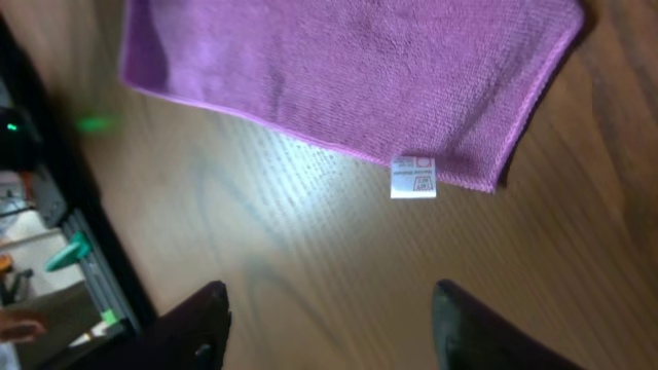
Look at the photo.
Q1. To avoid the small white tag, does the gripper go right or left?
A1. Left.

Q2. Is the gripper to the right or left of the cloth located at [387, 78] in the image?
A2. Left.

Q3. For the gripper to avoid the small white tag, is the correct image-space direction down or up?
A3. Down.

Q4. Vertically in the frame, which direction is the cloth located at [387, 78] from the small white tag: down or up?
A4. Up.

